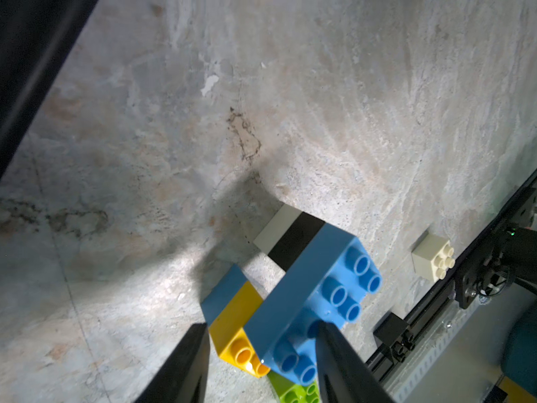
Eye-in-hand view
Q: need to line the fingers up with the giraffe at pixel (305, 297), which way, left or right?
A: right
